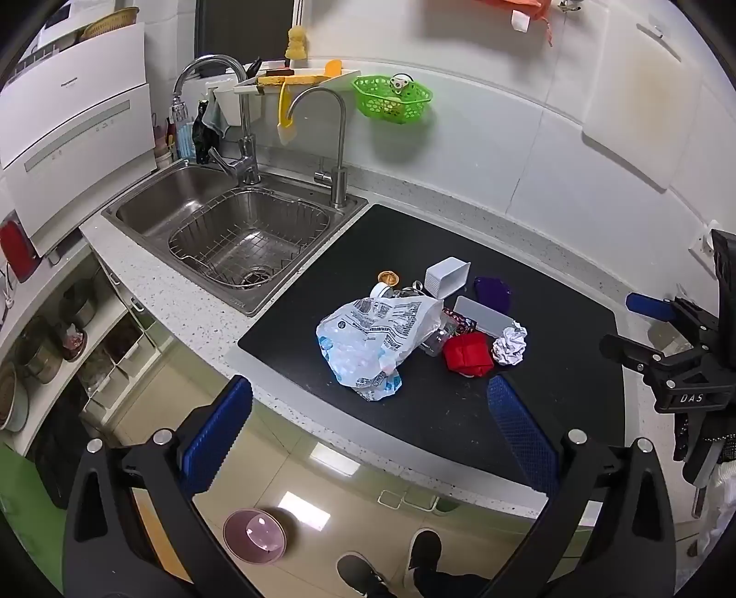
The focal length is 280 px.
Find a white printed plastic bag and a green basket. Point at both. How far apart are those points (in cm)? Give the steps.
White printed plastic bag: at (366, 337), depth ≈ 33.4 cm
Green basket: at (376, 98), depth ≈ 41.7 cm
Gap in the image plane ≈ 40.5 cm
Depth gap = 41.7 − 33.4 = 8.3 cm
Straight-line distance = √(gap in the image plane² + depth gap²) = √(40.5² + 8.3²) = 41.3 cm
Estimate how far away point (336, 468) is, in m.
0.95
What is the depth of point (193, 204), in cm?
84.2
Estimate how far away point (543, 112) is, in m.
0.38
